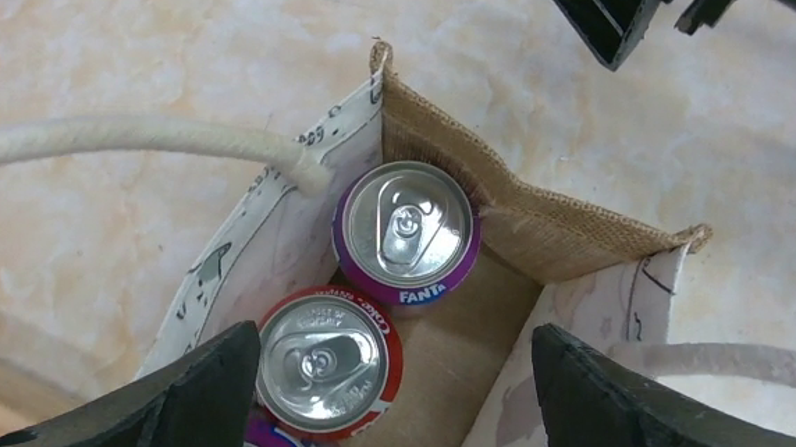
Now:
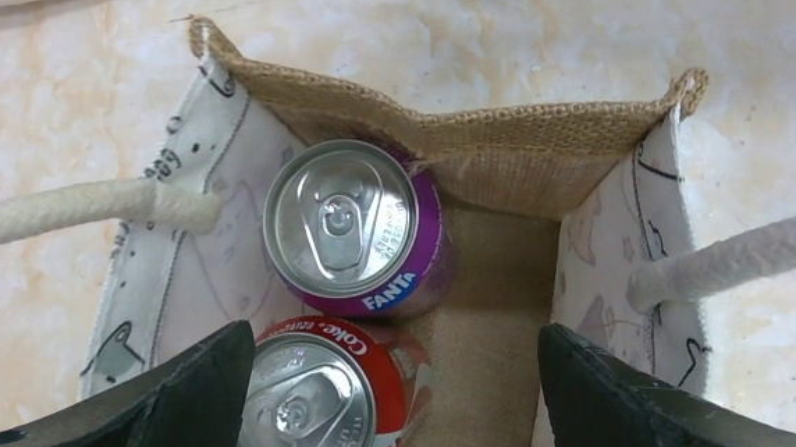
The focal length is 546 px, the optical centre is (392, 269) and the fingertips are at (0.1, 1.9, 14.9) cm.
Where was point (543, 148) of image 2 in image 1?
[581, 234]
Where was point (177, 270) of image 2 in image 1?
[270, 215]
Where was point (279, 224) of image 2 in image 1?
[354, 209]
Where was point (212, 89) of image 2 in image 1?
[368, 96]
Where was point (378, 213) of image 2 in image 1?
[437, 232]
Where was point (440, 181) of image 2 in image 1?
[483, 225]
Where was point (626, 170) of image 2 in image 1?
[629, 271]
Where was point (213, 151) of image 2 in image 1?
[341, 137]
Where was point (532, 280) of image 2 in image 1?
[502, 323]
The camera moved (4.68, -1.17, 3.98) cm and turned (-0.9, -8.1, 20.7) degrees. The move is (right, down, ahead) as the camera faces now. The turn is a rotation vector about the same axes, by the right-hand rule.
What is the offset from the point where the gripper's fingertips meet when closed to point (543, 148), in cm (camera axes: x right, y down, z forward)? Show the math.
Same point in image 1: (581, 234)
Lens distortion: small
Without the rotation = (581, 234) rotated by (0.9, 8.1, -20.7) degrees = (643, 140)
Shift in x = 643 - 543 = 100 px
Pixels from centre = 643 - 392 = 251 px
Depth = (focal length · move right - pixels from centre · move ahead) / shift = (546 · 4.68 - 251 · 3.98) / 100 = (2555.28 - 998.98) / 100 = 1556.3 / 100 = 15.6 cm
Right of the camera = (x - centre x) · depth / focal length = (543 - 392) · 15.6 / 546 = 4.3 cm
Down from the camera = (y - centre y) · depth / focal length = (148 - 269) · 15.6 / 546 = -3.5 cm
From the fingertips = (right, down, depth) - fingertips = (4.3, -3.5, 15.6) - (0.1, 1.9, 14.9) = (4.2, -5.4, 0.7) cm
Is that point where the fingertips would close? no
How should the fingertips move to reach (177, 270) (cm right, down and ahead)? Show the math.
Same point in image 1: (270, 215)
Lens distortion: small
Without the rotation = (270, 215) rotated by (0.9, 8.1, -20.7) degrees = (335, 240)
Shift in x = 335 - 177 = 158 px
Pixels from centre = 335 - 392 = -57 px
Depth = (focal length · move right - pixels from centre · move ahead) / shift = (546 · 4.68 - (-57) · 3.98) / 158 = (2555.28 - (-226.86)) / 158 = 2782.14 / 158 = 17.6 cm
Right of the camera = (x - centre x) · depth / focal length = (177 - 392) · 17.6 / 546 = -6.9 cm
Down from the camera = (y - centre y) · depth / focal length = (270 - 269) · 17.6 / 546 = 0.0 cm
From the fingertips = (right, down, depth) - fingertips = (-6.9, 0.0, 17.6) - (0.1, 1.9, 14.9) = (-7.0, -1.9, 2.7) cm
Is that point where the fingertips would close? no
